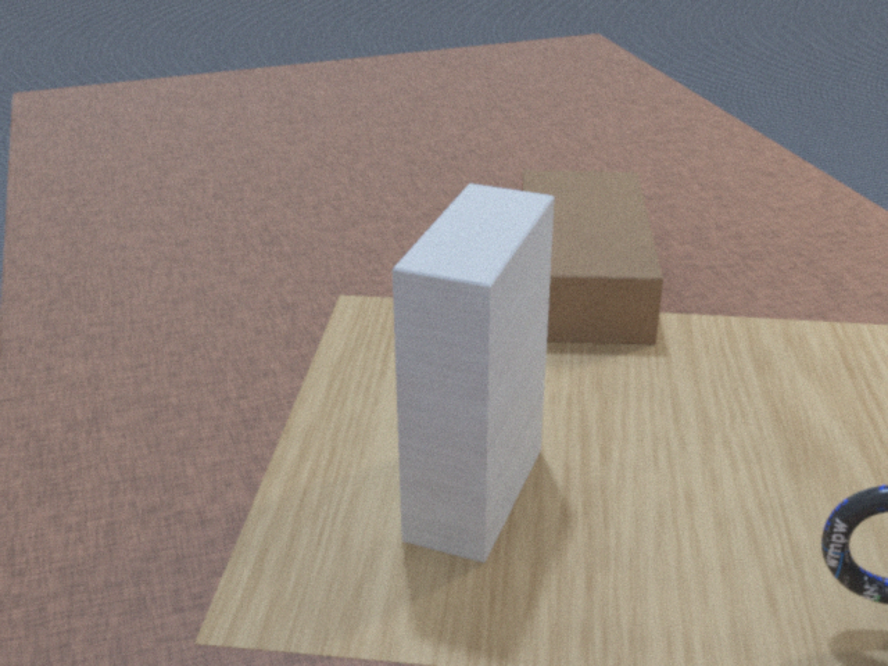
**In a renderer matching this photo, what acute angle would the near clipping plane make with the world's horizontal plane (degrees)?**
59°

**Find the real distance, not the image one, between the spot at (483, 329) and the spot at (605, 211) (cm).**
27.5cm

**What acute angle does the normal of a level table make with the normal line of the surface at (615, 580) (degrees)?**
0°

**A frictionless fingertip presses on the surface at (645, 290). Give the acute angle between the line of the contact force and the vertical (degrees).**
90°

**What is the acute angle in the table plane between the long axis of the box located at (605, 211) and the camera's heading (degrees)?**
4°

